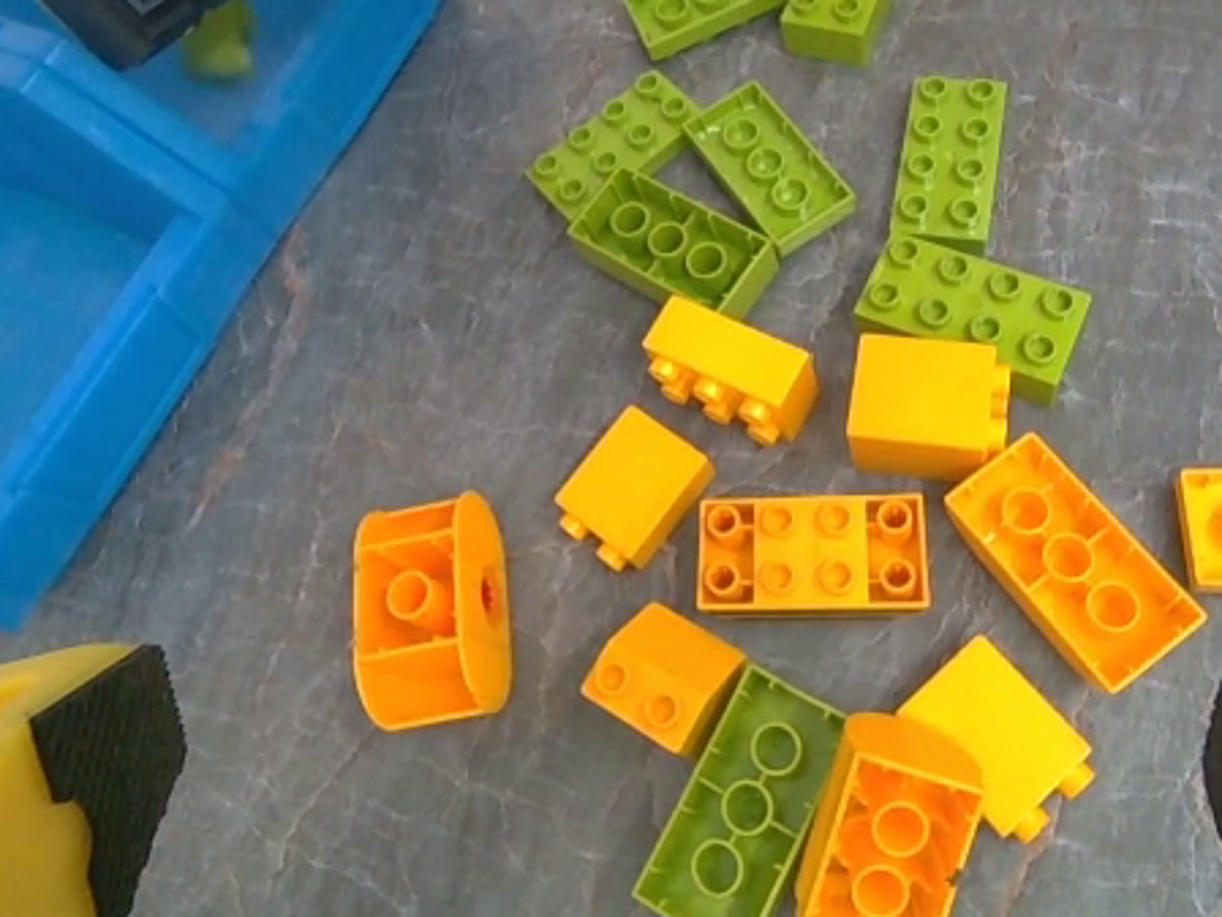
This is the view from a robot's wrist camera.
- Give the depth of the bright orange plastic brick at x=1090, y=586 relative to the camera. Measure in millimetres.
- ~281 millimeters.
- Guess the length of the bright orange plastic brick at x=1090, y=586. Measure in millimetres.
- ~64 millimeters.
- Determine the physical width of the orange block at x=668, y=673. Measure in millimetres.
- ~35 millimeters.
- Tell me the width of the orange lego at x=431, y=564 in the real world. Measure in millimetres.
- ~44 millimeters.
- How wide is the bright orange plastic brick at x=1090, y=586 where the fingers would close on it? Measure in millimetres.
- ~34 millimeters.
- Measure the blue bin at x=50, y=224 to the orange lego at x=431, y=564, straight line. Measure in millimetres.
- ~259 millimeters.
